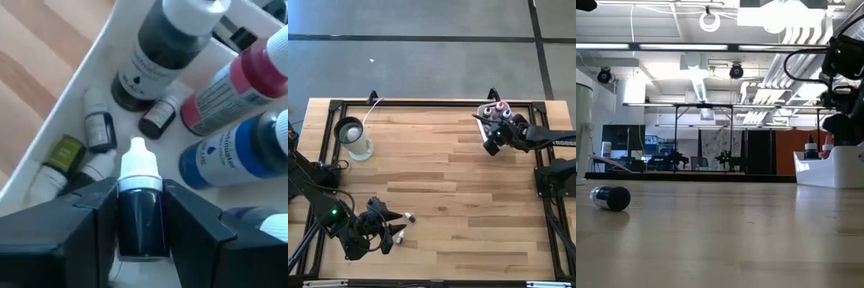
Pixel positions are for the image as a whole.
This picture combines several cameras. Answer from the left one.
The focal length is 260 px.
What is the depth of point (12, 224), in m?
0.060
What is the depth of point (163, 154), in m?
0.188
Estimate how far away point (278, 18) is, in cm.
22.1
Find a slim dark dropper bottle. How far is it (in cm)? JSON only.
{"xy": [138, 192], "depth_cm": 9.3}
